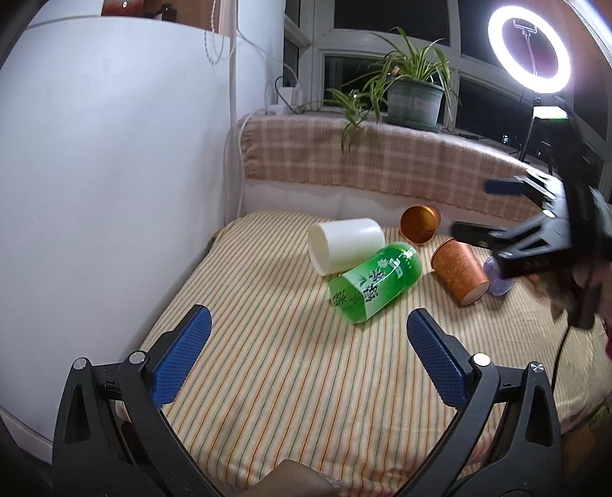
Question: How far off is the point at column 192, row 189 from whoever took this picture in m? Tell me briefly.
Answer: Around 0.369 metres.

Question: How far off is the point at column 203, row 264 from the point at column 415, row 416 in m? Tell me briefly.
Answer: Roughly 0.356 metres in a straight line.

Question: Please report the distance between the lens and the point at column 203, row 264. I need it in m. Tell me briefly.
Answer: About 0.354 metres.

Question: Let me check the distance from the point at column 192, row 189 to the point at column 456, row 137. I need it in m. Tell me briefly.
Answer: approx 0.590 metres

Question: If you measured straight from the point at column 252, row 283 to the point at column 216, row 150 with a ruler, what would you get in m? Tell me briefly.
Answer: Somewhere around 0.272 metres.

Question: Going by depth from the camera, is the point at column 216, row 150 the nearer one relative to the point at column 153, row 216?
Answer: No

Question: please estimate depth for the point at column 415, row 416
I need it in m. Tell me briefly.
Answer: That's 0.158 metres.

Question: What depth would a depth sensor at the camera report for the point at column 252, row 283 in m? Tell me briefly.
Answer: It's 0.318 metres away.

